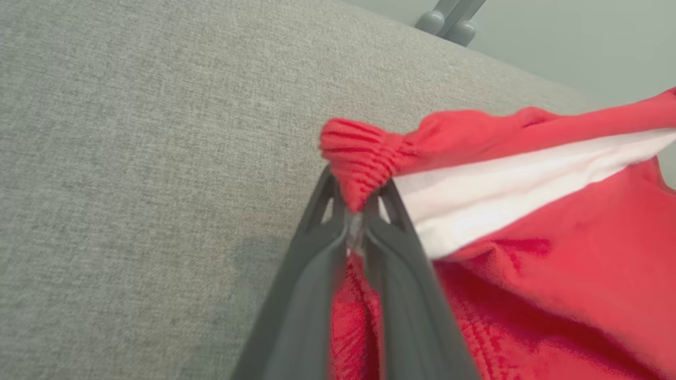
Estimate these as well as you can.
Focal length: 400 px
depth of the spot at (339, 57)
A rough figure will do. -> 23 cm.
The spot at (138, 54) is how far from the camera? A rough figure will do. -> 17 cm.
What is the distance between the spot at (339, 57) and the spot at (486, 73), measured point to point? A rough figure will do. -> 14 cm.
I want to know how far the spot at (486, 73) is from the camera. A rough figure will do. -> 30 cm.
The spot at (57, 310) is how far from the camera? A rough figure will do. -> 12 cm.
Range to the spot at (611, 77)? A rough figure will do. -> 71 cm.
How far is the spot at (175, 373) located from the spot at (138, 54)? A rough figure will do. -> 13 cm.
